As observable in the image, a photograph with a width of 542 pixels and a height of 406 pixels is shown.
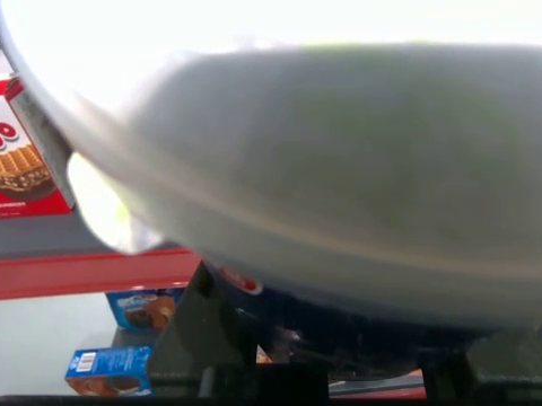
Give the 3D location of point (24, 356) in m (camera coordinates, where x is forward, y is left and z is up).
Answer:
(1.146, 0.713, -0.449)

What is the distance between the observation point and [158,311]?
70.2 centimetres

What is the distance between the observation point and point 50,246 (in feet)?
1.230

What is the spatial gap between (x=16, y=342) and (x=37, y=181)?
103.1 centimetres

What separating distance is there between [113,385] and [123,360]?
0.135 ft

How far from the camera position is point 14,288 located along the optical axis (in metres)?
0.375

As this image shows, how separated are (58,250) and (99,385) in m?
0.369

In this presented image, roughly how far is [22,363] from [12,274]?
3.224 ft

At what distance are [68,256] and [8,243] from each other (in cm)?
6.1

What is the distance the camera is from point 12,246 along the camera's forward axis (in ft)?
1.231

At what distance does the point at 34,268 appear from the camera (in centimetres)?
37.1

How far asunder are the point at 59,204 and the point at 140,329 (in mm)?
431

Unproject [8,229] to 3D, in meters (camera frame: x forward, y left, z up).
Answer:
(0.396, 0.260, -0.027)

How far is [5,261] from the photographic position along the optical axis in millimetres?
364

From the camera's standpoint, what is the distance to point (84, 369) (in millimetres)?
640

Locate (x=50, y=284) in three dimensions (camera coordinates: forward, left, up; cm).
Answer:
(38.2, 21.3, -8.0)

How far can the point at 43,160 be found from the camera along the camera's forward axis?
0.371 metres

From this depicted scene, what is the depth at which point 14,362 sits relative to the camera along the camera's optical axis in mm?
1136
